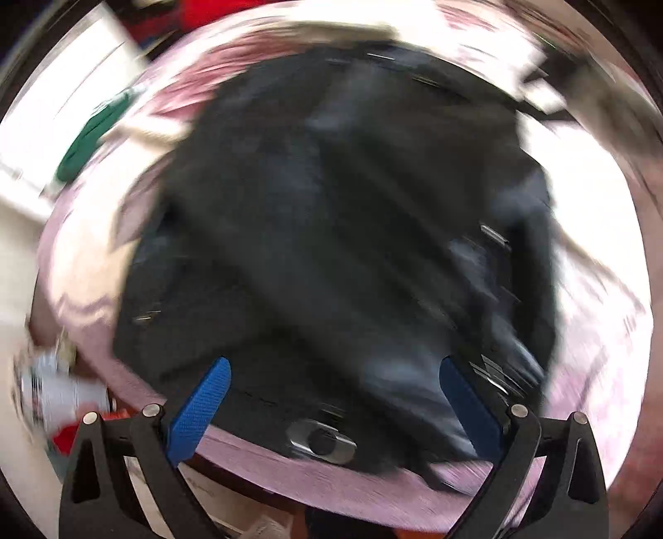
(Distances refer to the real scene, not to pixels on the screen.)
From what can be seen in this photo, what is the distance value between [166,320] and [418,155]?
258mm

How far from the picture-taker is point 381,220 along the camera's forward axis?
0.178 m

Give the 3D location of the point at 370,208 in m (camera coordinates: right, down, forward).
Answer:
(0.028, -0.053, 0.182)

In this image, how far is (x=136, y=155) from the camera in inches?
10.75

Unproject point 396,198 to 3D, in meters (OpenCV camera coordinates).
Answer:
(0.048, -0.060, 0.180)

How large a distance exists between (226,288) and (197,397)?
12.0 cm

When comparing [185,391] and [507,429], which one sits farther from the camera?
[185,391]

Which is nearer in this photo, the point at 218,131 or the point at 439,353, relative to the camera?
the point at 439,353

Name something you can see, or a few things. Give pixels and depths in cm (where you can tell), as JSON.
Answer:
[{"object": "black jacket", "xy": [332, 232], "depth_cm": 18.1}, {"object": "bed", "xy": [601, 232]}]

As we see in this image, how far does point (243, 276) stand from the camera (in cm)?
18.4

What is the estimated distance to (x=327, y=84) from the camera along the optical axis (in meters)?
0.240

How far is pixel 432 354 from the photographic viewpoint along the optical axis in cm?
15.3

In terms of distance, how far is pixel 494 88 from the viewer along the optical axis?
221 mm

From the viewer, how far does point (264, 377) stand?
0.542 ft

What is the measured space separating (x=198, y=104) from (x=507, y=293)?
445mm

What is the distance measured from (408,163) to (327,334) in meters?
0.148

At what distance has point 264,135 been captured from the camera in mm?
220

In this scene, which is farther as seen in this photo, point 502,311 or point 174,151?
point 174,151
